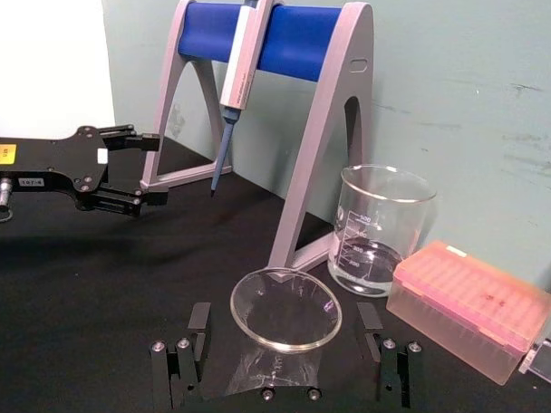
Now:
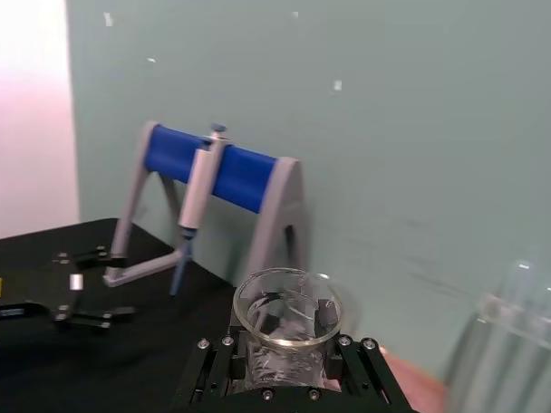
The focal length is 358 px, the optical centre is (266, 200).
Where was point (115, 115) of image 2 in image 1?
[147, 16]
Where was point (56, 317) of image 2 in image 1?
[79, 188]
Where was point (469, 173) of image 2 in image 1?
out of view
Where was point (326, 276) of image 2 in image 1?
[393, 169]
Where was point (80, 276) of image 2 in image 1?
[107, 151]
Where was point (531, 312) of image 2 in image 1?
out of view
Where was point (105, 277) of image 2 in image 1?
[141, 182]
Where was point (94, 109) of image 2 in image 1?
[125, 14]
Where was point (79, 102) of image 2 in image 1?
[109, 10]
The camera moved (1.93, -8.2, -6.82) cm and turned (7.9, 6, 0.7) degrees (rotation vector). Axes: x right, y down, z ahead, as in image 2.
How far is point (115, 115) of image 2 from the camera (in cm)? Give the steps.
Same point in image 1: (147, 16)
Lens distortion: small
With the camera's turn undone = (147, 16) rotated by (-7.9, -6, -0.7) degrees = (110, 70)
Shift in y = 70 − 115 = -45 px
Pixels from centre = 70 − 200 = -130 px
Depth = (focal length × move down − pixels from centre × move ahead) ÷ shift = (358 × (-8.2) − (-130) × (-6.82)) ÷ (-45) = (-2935.6 − 886.6) ÷ (-45) = -3822.2 ÷ (-45) = 84.9 cm
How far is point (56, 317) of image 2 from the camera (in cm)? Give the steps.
Same point in image 1: (79, 188)
Lens distortion: small
With the camera's turn undone = (79, 188) rotated by (-7.9, -6, -0.7) degrees = (27, 241)
Shift in y = 241 − 317 = -76 px
Pixels from centre = 241 − 200 = 41 px
Depth = (focal length × move down − pixels from centre × move ahead) ÷ shift = (358 × (-8.2) − 41 × (-6.82)) ÷ (-76) = (-2935.6 − (-279.62)) ÷ (-76) = -2655.98 ÷ (-76) = 34.9 cm
